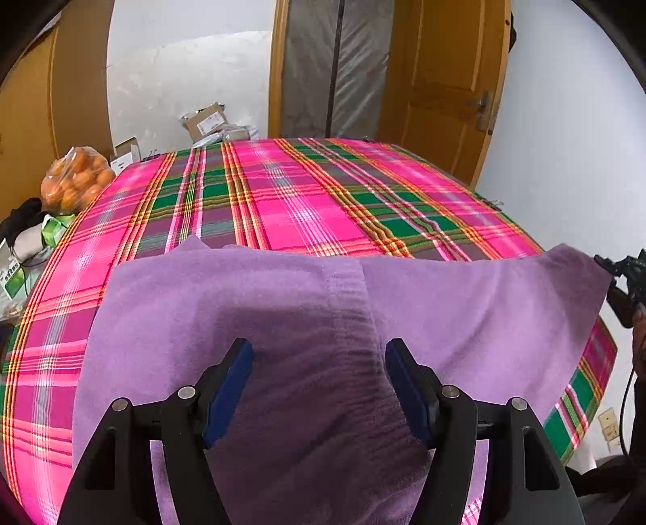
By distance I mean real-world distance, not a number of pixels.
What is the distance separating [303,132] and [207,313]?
171.6cm

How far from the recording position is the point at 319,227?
25.6cm

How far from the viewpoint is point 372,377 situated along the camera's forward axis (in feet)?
0.387

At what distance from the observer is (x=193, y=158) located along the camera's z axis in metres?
0.436

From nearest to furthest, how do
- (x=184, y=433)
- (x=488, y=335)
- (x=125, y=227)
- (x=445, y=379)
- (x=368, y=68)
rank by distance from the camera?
1. (x=184, y=433)
2. (x=445, y=379)
3. (x=488, y=335)
4. (x=125, y=227)
5. (x=368, y=68)

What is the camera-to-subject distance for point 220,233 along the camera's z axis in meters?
0.237

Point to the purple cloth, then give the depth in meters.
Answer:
[250,306], 0.139 meters

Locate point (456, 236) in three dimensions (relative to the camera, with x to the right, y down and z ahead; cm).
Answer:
(17.0, -5.2, 27.6)

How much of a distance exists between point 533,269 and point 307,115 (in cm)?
166.7

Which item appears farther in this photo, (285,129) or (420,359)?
(285,129)

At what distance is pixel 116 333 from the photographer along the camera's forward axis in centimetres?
11.8

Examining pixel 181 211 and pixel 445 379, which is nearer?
pixel 445 379

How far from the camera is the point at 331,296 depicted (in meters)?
0.150

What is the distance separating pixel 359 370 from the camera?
0.394ft

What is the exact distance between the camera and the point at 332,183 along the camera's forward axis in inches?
13.71

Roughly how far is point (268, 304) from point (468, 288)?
0.516 feet

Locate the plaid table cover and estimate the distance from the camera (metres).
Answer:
(282, 194), 0.309 metres

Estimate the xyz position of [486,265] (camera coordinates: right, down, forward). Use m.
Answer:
(0.161, -0.012, 0.205)

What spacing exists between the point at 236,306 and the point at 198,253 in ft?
0.179
